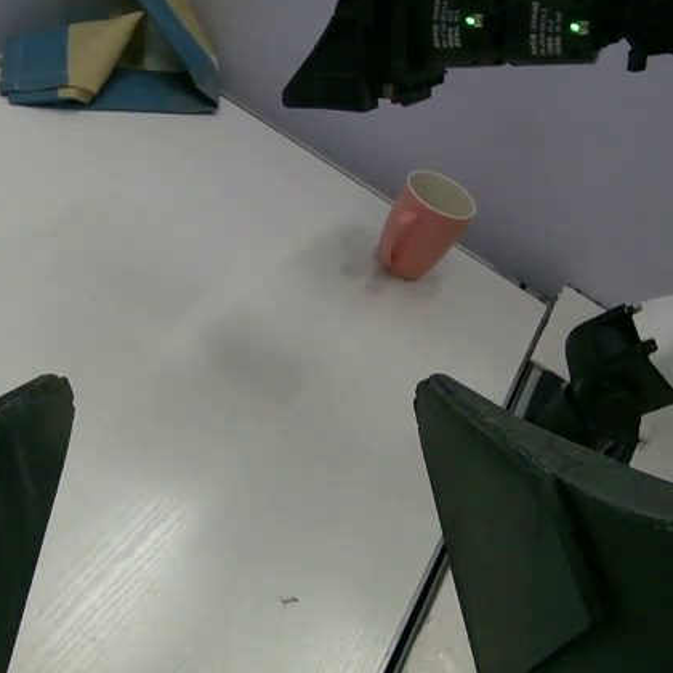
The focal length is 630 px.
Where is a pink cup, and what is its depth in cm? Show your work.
Pixel: (423, 225)
Edge pixels: (399, 276), (450, 179)
Span in pixels = sqrt((450 - 399)^2 + (276 - 179)^2) = 110 px
Actual span ≈ 12.1 cm
Depth = focal length * actual span / span in pixels = 630 * 12.1 / 110 = 69.3 cm
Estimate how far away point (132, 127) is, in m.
0.75
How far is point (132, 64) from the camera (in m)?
0.85
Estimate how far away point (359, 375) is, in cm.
58.4
